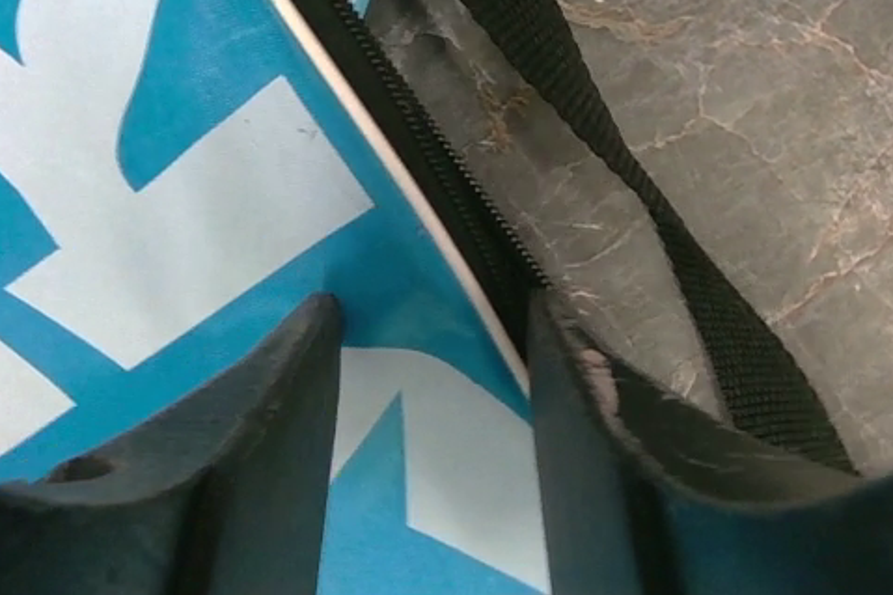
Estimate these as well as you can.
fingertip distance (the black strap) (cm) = 7.3
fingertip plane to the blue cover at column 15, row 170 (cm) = 2.6
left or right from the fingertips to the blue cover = left
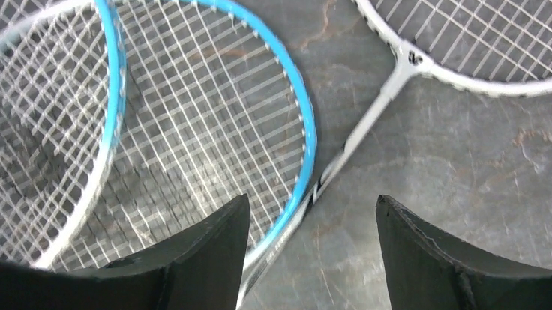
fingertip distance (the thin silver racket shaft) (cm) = 9.3
